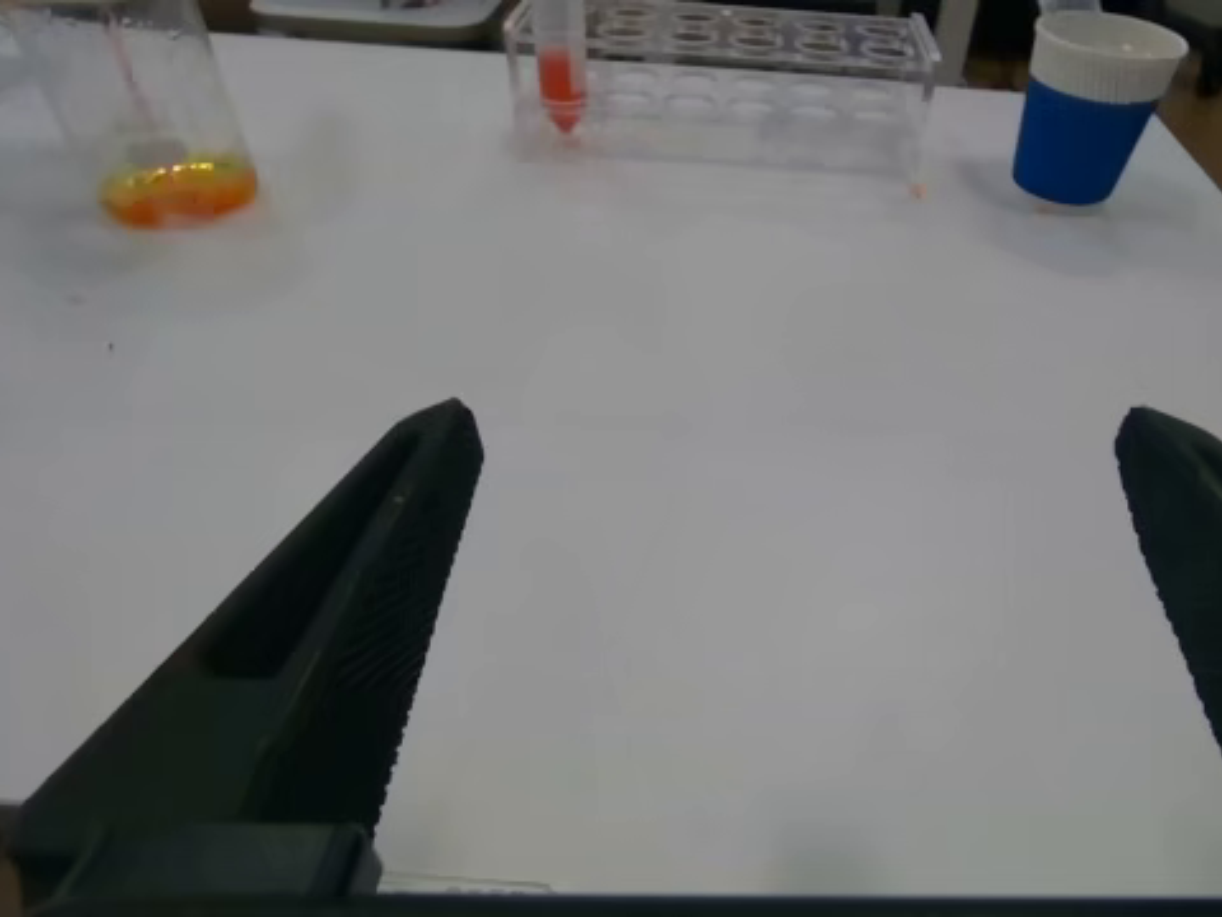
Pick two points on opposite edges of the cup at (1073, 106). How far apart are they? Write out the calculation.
Real span ≈ 6.5 cm
Endpoints: (1027, 99), (1150, 119)
Span in pixels = √((1150 − 1027)² + (119 − 99)²) = 125 px
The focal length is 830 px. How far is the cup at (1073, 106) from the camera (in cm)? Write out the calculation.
Distance from the camera = focal length × real span / span in pixels = 830 × 6.5 / 125 = 43.2 cm
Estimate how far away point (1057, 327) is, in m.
0.402
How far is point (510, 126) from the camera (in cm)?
53.4
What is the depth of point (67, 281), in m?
0.382
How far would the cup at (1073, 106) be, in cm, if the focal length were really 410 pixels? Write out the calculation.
Distance from the camera = focal length × real span / span in pixels = 410 × 6.5 / 125 = 21.3 cm
